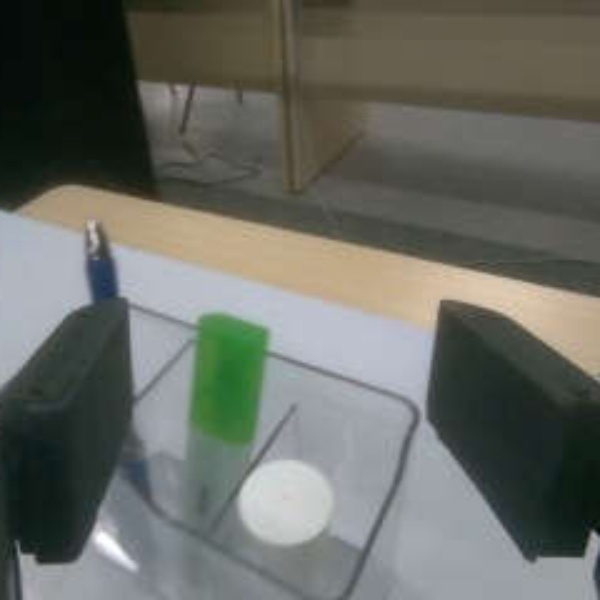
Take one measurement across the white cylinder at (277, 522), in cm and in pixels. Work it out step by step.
Actual span ≈ 2.3 cm
Edge pixels: (240, 518), (325, 529)
Span in the image = √((325 − 240)² + (529 − 518)²) = 86 px
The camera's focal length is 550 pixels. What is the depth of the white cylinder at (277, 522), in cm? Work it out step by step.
Depth = focal length × actual span / span in the image = 550 × 2.3 / 86 = 14.7 cm
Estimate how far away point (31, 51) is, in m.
1.081
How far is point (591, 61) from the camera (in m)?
1.262
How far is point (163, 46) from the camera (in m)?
1.792
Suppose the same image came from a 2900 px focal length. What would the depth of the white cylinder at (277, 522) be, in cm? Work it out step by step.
Depth = focal length × actual span / span in the image = 2900 × 2.3 / 86 = 77.6 cm
